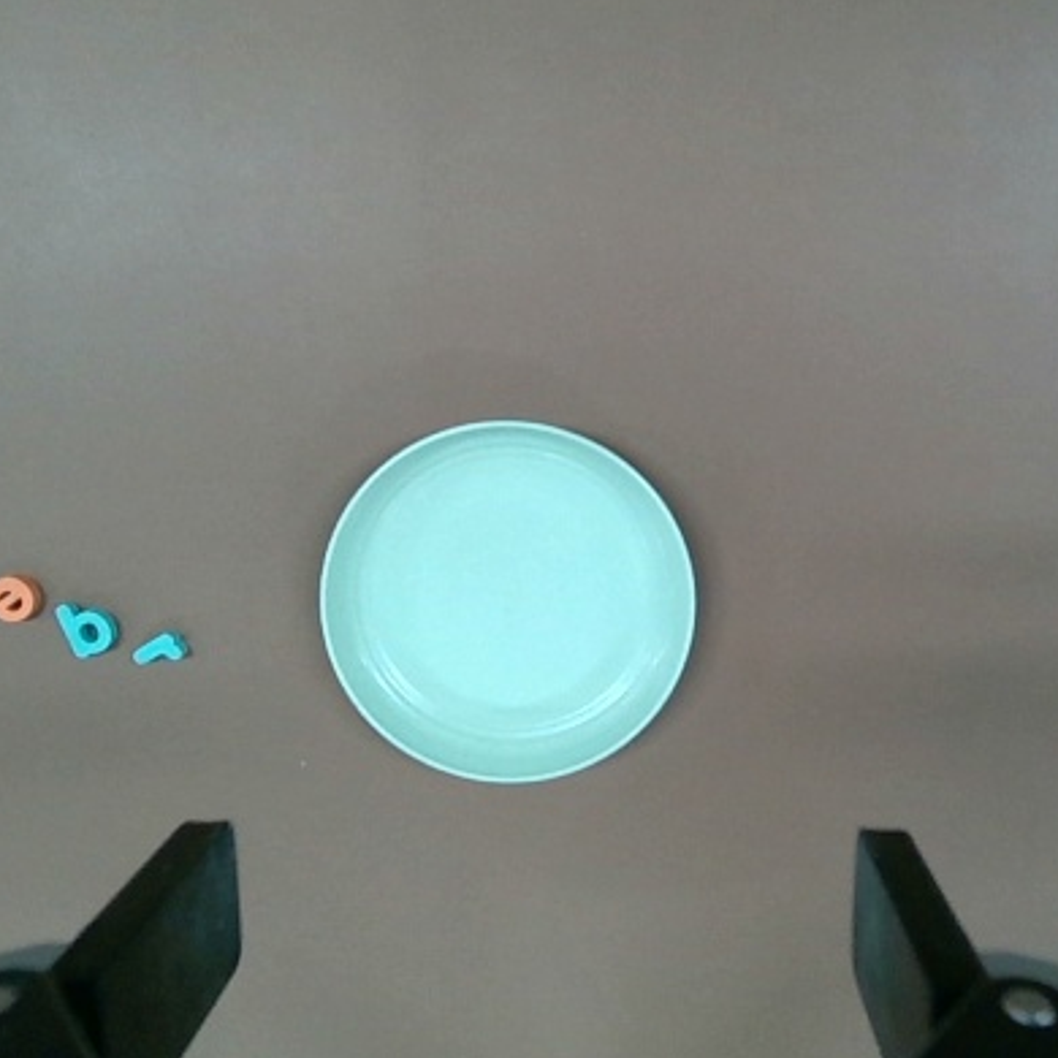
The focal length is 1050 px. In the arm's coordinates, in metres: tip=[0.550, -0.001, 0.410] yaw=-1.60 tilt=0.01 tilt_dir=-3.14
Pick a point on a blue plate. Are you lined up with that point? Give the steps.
Blue plate: pixel (505, 568)
Spot straight below the gripper: (597, 491)
Offset right in the picture ≈ -0.051 m
Offset up in the picture ≈ -0.043 m
Picture right, in the arm's axes = (cos(yaw), sin(yaw)) = (cos(-1.60), sin(-1.60)) = (-0.029, -1.000)
Picture up, in the arm's axes = (-sin(yaw), cos(yaw)) = (1.000, -0.029)
Move = offset right × picture right + offset up × picture up = -0.051 × (-0.029, -1.000) + (-0.043) × (1.000, -0.029) = (-0.042, 0.052) m
Target = tip + move = (0.550, -0.001) + (-0.042, 0.052) = (0.508, 0.051) m
Distance to move = √((-0.042)² + 0.052²) = 0.067 m
Lined up (within 0.02 m)? 0.067 ≥ 0.02, so no
